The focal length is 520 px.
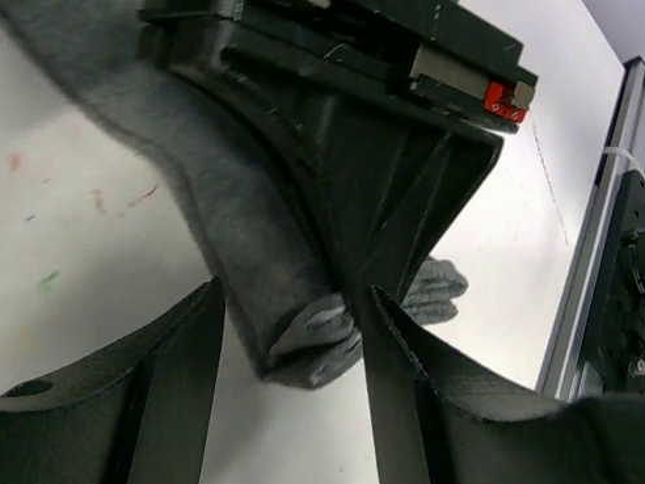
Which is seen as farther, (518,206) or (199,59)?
(518,206)

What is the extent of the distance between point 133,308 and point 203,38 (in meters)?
0.099

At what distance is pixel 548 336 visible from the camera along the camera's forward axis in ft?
1.011

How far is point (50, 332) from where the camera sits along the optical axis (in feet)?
0.492

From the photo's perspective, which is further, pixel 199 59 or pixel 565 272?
pixel 565 272

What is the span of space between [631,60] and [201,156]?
0.548 metres

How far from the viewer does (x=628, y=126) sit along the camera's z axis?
0.476 metres

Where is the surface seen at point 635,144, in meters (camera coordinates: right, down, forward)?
(0.289, -0.090, 0.475)

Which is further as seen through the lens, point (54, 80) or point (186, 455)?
point (54, 80)

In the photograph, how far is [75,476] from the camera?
0.193ft

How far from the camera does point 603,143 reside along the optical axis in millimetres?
437

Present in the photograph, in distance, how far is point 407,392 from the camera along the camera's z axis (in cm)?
7.8

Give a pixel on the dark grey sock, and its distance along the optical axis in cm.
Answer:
[223, 167], 19.2 cm

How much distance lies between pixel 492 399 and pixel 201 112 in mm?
156

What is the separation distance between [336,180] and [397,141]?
2.3 centimetres

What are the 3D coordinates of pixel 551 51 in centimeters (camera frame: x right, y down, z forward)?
(18.8, -15.6, 42.1)

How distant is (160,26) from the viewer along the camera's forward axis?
126 mm

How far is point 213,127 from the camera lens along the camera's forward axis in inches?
7.59
